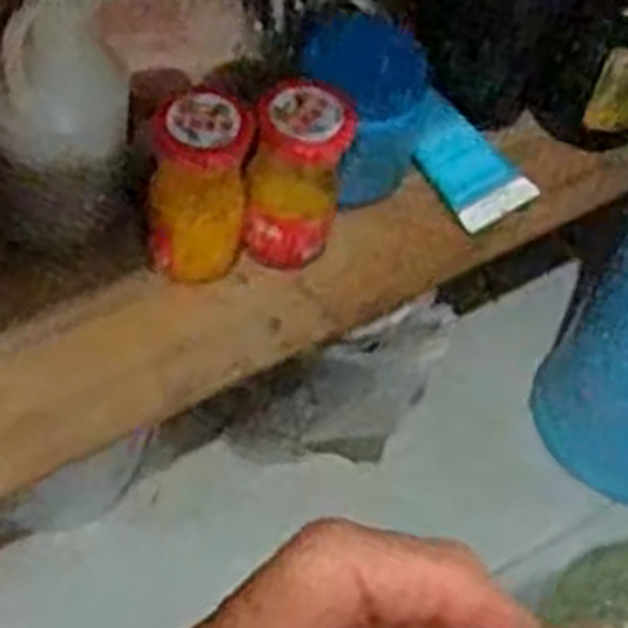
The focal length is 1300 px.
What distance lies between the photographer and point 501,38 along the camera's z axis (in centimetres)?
89.4

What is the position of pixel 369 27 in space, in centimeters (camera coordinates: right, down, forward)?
(3.8, -19.9, 89.9)

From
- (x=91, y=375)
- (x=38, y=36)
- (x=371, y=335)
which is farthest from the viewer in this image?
(x=371, y=335)

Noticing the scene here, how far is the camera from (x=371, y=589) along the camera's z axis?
0.28 metres

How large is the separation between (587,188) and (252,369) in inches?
10.98

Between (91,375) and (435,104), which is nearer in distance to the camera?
(91,375)

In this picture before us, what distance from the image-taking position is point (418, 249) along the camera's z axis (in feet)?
2.90

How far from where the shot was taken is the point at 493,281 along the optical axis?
1.12 metres

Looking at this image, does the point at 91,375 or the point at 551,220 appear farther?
the point at 551,220

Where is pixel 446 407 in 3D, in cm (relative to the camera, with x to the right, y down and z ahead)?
(10.7, 7.6, 107.0)

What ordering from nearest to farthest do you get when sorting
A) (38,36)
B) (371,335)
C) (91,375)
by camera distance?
1. (38,36)
2. (91,375)
3. (371,335)

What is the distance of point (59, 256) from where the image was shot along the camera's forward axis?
78.4 cm

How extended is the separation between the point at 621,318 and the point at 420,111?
197mm

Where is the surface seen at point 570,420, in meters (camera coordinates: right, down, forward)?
(0.185, 0.077, 0.959)

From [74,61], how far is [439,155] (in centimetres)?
27.8

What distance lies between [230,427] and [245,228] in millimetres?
234

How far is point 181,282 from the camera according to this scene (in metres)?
0.83

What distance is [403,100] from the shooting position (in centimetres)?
89.1

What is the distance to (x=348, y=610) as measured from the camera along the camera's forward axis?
275mm

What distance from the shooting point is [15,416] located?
0.76 meters

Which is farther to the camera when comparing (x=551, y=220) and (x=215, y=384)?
(x=551, y=220)

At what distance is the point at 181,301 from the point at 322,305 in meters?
0.09

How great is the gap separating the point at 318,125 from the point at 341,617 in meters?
0.52
